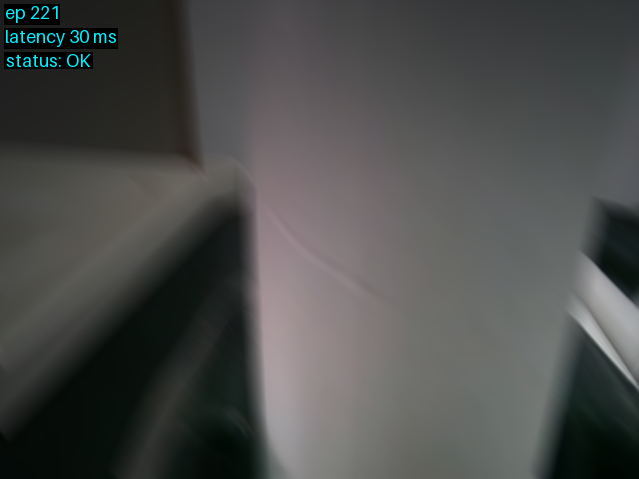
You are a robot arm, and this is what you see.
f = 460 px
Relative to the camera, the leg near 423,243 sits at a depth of 5.3 centimetres.
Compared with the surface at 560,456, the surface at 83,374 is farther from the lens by 20.4 centimetres.
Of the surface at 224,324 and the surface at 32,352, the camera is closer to the surface at 224,324.
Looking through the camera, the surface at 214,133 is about 63.0 centimetres away.
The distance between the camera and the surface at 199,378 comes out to 6.1 centimetres.
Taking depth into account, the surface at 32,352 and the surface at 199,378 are 24.5 centimetres apart.
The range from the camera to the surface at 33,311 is 30.5 centimetres.
